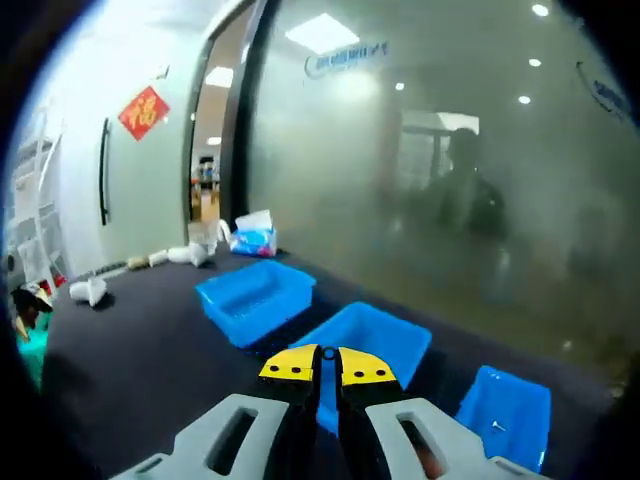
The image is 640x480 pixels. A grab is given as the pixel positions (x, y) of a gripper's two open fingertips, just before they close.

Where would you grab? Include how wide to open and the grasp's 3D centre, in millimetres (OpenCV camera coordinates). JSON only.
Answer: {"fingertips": [[202, 325], [228, 312]], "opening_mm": 48, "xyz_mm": [-165, 104, 262]}

